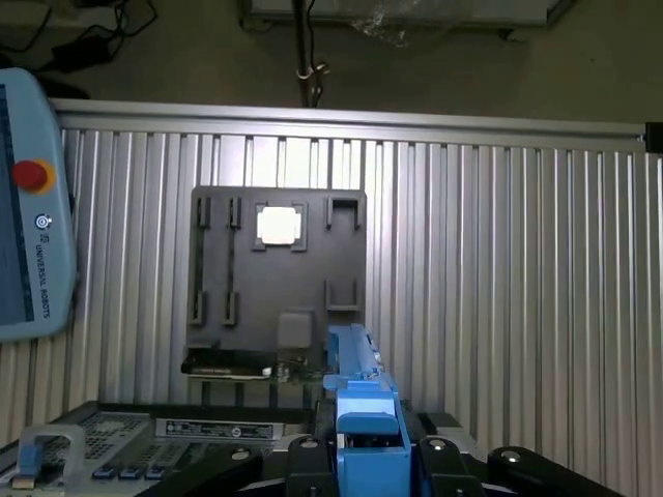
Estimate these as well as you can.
Prompt: Depth estimate for point (42, 368), please. I need it in centimetres.
Response: 46.1

Prompt: Point (617, 415) is it farther from camera than point (464, 433)? True or false?
Response: true

Prompt: Estimate the camera's range to point (430, 216). I need it in centimetres.
Response: 49.5

Prompt: Say the depth of point (377, 294). I need it in centimetres.
Response: 48.7

Prompt: the camera and point (20, 286) less than 30 centimeters apart? True or false?
Response: false

Prompt: What is the distance between the camera and point (355, 151) in centimetres?
Response: 49.5

